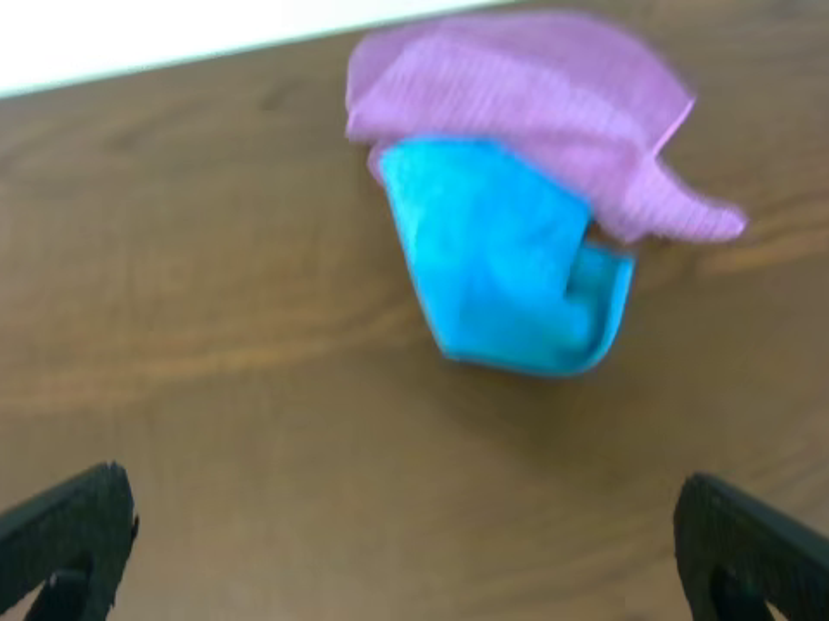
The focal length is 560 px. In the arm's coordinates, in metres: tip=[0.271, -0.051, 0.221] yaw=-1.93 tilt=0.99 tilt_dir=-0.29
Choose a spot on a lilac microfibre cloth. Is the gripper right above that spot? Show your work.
Lilac microfibre cloth: at (539, 80)
Where the gripper would land: (441, 608)
Offset right in the image ≈ 0.077 m
Offset up in the image ≈ 0.309 m
Image right, in the arm's axes = (cos(yaw), sin(yaw)) = (cos(-1.93), sin(-1.93)) = (-0.352, -0.936)
Image up, in the arm's axes = (-sin(yaw), cos(yaw)) = (0.936, -0.352)
Move = offset right × image right + offset up × image up = 0.077 × (-0.352, -0.936) + 0.309 × (0.936, -0.352) = (0.262, -0.181) m
Target = tip + move = (0.271, -0.051) + (0.262, -0.181) = (0.533, -0.232) m
Distance to move = √(0.262² + (-0.181)²) = 0.318 m
Lined up (within 0.02 m)? 0.318 ≥ 0.02, so no
